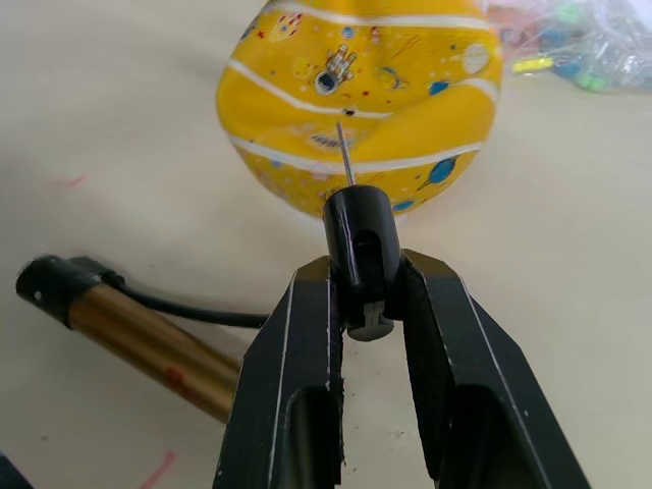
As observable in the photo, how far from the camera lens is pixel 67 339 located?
228 millimetres

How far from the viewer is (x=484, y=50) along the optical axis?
8.15 inches

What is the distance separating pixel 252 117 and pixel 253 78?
26 millimetres

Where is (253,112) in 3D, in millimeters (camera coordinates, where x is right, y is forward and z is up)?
(-44, 242, 79)

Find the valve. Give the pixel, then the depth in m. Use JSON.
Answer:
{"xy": [347, 113], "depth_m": 0.250}

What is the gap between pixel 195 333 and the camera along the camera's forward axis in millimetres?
235

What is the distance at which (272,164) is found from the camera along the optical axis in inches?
8.86

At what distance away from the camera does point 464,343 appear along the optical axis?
0.211 ft

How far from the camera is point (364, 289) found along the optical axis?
86 millimetres

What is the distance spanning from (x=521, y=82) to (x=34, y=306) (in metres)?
0.49

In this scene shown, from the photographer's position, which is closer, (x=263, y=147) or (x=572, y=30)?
(x=263, y=147)

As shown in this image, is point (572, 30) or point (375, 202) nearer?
point (375, 202)

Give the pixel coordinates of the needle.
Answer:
[346,154]

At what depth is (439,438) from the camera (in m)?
0.07

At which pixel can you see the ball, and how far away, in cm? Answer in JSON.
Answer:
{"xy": [358, 92], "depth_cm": 25.5}

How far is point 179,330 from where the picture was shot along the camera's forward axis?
211 millimetres

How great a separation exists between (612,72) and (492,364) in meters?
0.52

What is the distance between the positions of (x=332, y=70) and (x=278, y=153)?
7.8 cm

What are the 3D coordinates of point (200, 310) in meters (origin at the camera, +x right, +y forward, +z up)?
(-0.076, 0.241, -0.041)
